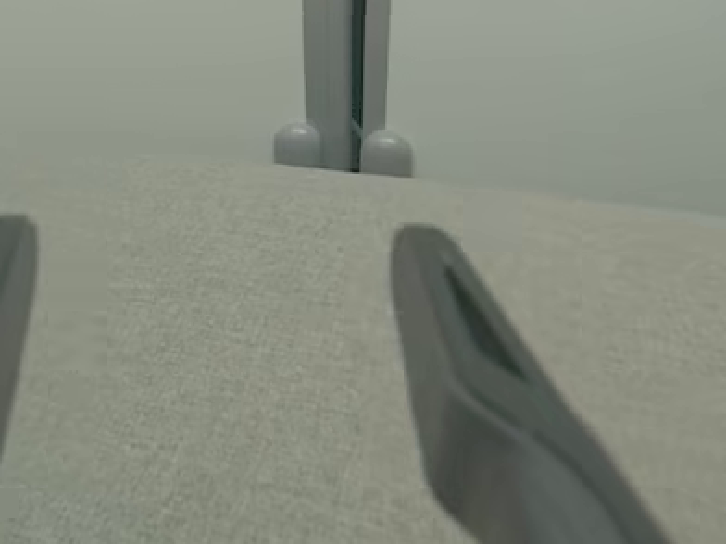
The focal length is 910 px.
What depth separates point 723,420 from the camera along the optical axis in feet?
0.96

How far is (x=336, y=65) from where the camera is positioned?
68.9 cm

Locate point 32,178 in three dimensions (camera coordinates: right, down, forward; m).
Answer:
(-0.157, -0.044, 0.413)

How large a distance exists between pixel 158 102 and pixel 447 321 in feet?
2.21

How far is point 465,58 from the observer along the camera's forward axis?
0.66 m

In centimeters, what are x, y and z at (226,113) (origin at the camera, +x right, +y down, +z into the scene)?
(-11.1, -12.9, 72.4)

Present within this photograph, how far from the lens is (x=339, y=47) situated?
679 millimetres

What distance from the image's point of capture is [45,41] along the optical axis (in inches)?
28.19

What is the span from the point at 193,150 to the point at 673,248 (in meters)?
0.46

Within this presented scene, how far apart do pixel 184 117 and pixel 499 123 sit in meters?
0.25

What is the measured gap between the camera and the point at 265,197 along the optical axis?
40.4 centimetres

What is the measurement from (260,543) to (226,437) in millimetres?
38

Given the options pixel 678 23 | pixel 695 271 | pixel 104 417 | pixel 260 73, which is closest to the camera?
pixel 104 417

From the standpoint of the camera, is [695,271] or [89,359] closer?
[89,359]

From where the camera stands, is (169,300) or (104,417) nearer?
(104,417)

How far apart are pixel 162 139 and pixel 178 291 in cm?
44.2

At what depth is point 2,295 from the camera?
0.09 m

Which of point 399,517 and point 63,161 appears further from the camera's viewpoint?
point 63,161

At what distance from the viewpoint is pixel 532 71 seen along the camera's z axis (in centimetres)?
65.6

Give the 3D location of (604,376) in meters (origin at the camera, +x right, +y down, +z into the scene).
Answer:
(0.075, 0.032, 0.305)

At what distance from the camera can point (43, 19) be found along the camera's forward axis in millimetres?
703

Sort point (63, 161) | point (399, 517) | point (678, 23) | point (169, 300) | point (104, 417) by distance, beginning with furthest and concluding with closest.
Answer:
point (678, 23) → point (63, 161) → point (169, 300) → point (104, 417) → point (399, 517)
